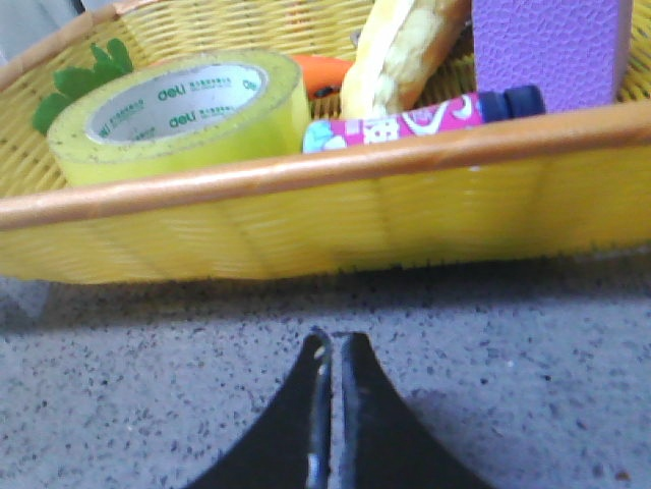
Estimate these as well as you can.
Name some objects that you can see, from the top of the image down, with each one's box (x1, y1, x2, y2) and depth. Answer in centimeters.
1. yellow basket: [0, 0, 651, 283], 12.6 cm
2. purple foam block: [473, 0, 633, 112], 21.7 cm
3. toy bread: [341, 0, 471, 118], 24.4 cm
4. yellow tape roll: [48, 50, 310, 185], 26.5 cm
5. orange toy carrot: [292, 55, 353, 99], 28.7 cm
6. pink bottle: [303, 86, 545, 153], 16.3 cm

